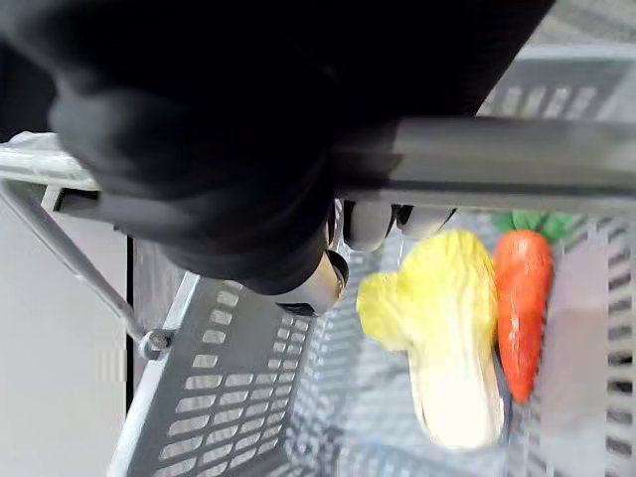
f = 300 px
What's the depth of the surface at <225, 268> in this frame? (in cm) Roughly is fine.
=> The depth is 7 cm.
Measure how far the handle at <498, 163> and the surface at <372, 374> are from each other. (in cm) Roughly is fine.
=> Estimated: 28 cm.
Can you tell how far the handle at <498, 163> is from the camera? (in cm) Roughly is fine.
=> 6 cm.
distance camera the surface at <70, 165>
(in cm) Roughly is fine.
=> About 13 cm.
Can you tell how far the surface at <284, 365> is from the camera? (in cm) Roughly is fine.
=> It's 31 cm away.
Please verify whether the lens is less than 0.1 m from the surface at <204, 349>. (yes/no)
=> No
